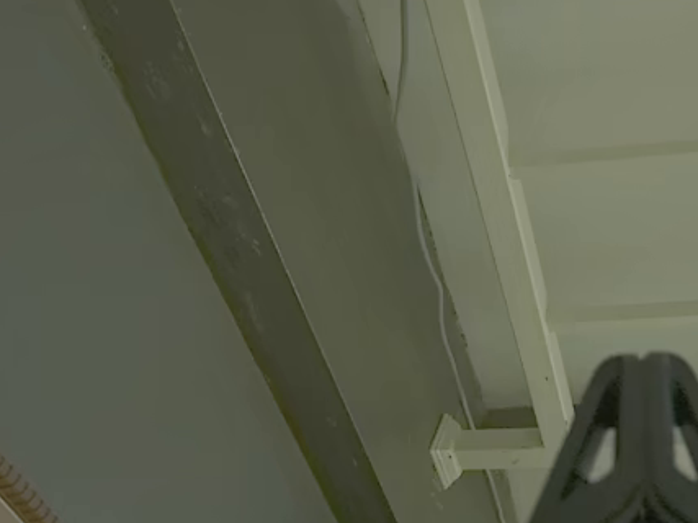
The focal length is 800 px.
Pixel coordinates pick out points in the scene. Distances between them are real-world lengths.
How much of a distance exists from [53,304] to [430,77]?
522 millimetres

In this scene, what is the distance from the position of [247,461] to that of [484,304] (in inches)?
17.17

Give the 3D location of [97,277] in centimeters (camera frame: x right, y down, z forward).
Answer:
(-18.5, 1.4, 69.6)

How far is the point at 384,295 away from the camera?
951 millimetres

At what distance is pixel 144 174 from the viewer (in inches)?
29.54

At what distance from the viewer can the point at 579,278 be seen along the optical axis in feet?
3.643

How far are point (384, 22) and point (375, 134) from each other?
0.423 feet

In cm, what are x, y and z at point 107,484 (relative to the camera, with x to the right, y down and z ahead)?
(-18.0, 17.3, 67.7)

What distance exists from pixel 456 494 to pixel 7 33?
0.733m

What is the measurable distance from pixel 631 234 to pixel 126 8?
25.76 inches

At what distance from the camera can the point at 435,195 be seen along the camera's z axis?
1074 millimetres

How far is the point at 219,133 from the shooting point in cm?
72.7

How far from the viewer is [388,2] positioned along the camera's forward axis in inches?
37.50

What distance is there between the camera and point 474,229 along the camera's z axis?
1.081m

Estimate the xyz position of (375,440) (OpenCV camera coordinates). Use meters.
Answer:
(0.026, 0.195, 0.893)

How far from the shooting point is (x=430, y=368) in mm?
1049

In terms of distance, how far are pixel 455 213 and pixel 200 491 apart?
1.622 ft

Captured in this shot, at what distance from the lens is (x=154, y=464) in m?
0.719
